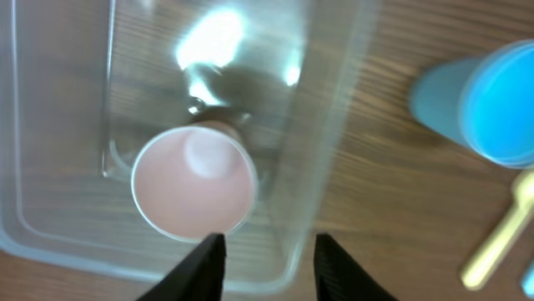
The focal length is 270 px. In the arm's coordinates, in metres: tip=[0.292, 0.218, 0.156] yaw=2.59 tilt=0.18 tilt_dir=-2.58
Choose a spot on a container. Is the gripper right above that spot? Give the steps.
Container: pixel (115, 75)
Where the gripper would land: (251, 140)
Gap right in the picture ≈ -0.116 m
Gap up in the picture ≈ 0.058 m
Picture right, in the arm's axes = (cos(yaw), sin(yaw)) = (cos(2.59), sin(2.59)) = (-0.852, 0.524)
Picture up, in the arm's axes = (-sin(yaw), cos(yaw)) = (-0.524, -0.852)
Move = gap right * picture right + gap up * picture up = -0.116 * (-0.852, 0.524) + 0.058 * (-0.524, -0.852) = (0.068, -0.110) m
New position = tip + move = (0.292, 0.218) + (0.068, -0.110) = (0.360, 0.108) m
Length of the move = sqrt(0.068^2 + (-0.110)^2) = 0.129 m
Lined up (within 0.02 m)? 0.129 >= 0.02, so no
